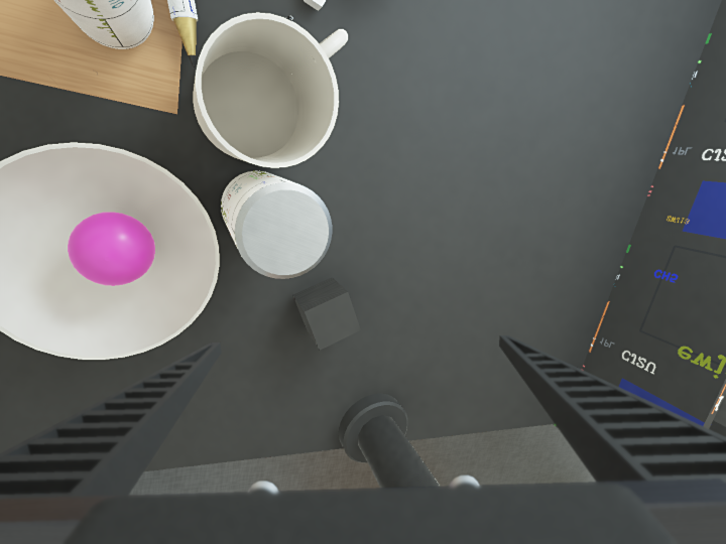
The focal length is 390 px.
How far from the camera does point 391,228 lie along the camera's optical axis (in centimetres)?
42.8

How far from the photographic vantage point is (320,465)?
133.1cm

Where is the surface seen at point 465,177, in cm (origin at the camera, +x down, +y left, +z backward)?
(-10.9, -11.8, -44.7)

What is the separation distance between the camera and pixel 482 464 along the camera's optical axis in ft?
5.577

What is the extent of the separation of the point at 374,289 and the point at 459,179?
0.159 metres

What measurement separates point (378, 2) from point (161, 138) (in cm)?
22.8

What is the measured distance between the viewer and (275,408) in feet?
1.434

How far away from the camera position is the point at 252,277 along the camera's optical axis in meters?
0.382

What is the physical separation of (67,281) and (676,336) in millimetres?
718

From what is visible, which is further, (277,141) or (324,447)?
(324,447)

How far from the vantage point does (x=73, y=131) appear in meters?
0.293

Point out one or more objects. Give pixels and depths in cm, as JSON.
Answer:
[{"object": "ball", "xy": [111, 249], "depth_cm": 27.4}, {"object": "mug", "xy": [267, 90], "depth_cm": 33.4}, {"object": "bowl", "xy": [74, 302], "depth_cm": 32.0}, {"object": "can", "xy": [276, 224], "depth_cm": 25.3}]

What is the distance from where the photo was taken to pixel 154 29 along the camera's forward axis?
294 millimetres

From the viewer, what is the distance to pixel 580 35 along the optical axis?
17.79 inches

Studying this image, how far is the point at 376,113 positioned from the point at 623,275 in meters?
0.484

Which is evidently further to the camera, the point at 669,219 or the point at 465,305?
the point at 669,219

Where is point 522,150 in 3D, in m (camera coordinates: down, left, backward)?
(-0.147, -0.194, -0.468)
